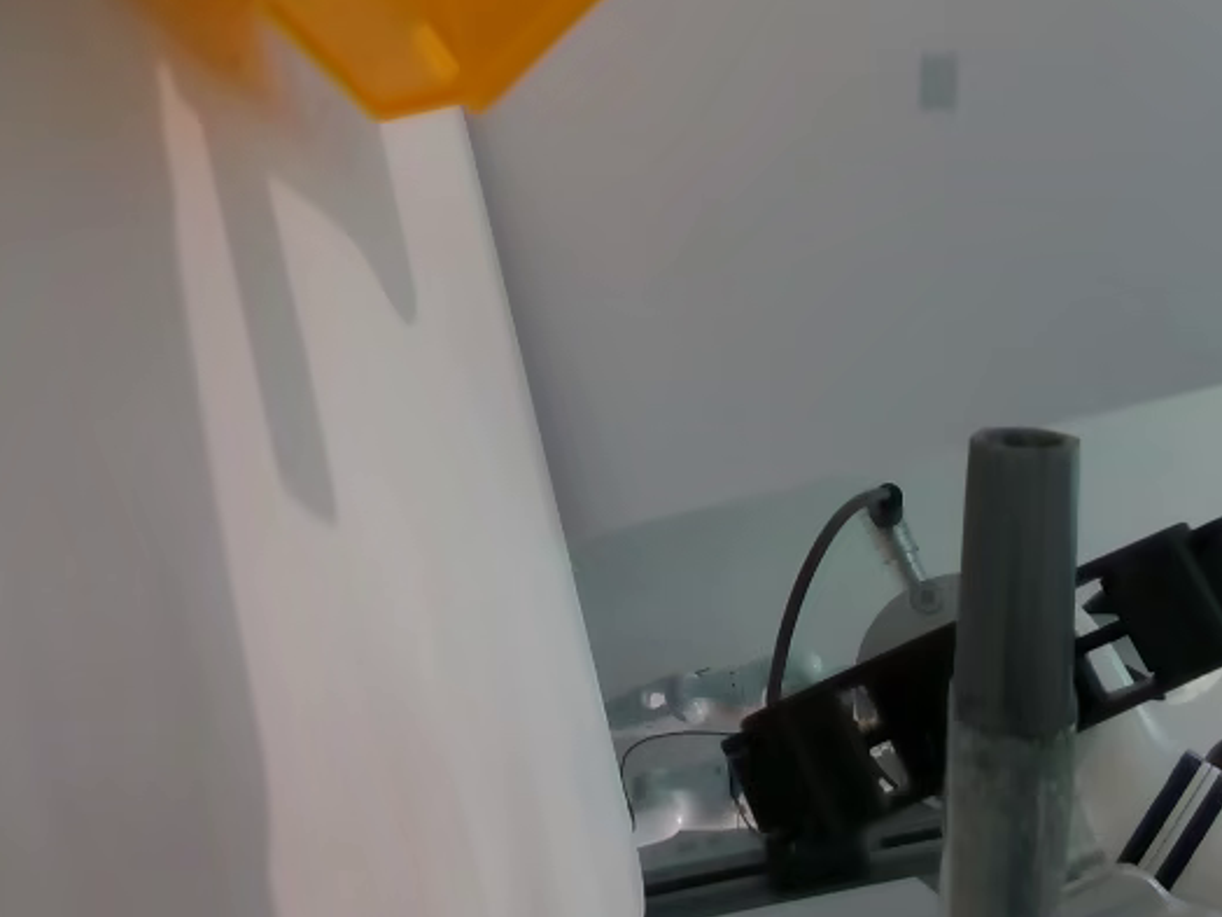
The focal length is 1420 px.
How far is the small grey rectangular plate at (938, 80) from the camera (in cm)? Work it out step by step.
Physical span ~ 3.2 cm
Edges: (939, 52), (939, 110)
Apparent span = 110 - 52 = 58 px
Depth = focal length * physical span / apparent span = 1420 * 3.2 / 58 = 78.3 cm
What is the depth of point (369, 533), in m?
0.445
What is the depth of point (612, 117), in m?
0.805
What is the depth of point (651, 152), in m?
0.803
